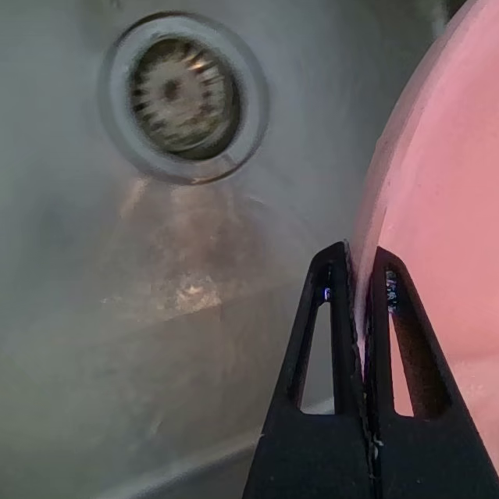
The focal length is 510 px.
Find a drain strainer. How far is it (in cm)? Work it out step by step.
Pixel: (183, 97)
Opposite edges: (184, 35), (184, 162)
Size in pixels = 162 − 35 = 127 px
Actual size ≈ 8.8 cm
Distance = focal length × actual size / size in pixels = 510 × 8.8 / 127 = 35.3 cm
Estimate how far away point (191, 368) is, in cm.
39.6
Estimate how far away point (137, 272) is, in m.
0.367
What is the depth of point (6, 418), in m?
0.339
